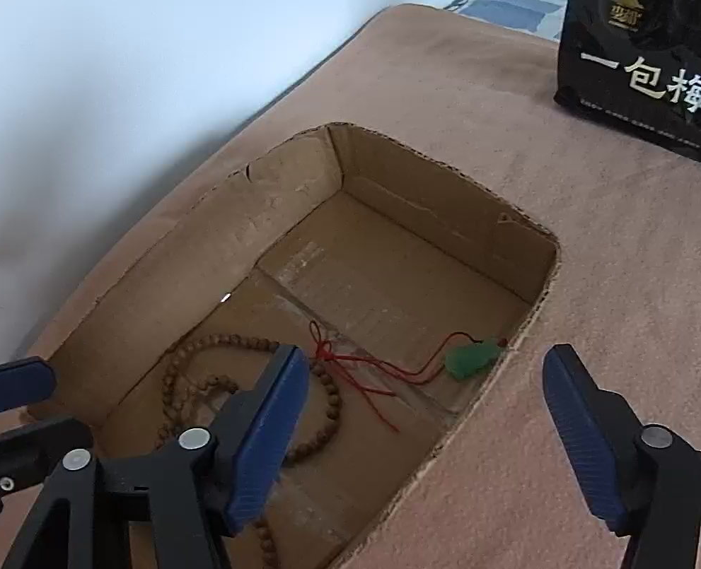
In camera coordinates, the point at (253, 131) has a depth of 37 cm.
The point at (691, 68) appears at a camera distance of 21 cm.
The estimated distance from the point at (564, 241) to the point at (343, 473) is 19 cm.
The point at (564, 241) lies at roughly 25 cm from the camera.
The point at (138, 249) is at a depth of 31 cm.
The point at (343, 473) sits 20 cm from the camera.
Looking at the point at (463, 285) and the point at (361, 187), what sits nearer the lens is the point at (463, 285).
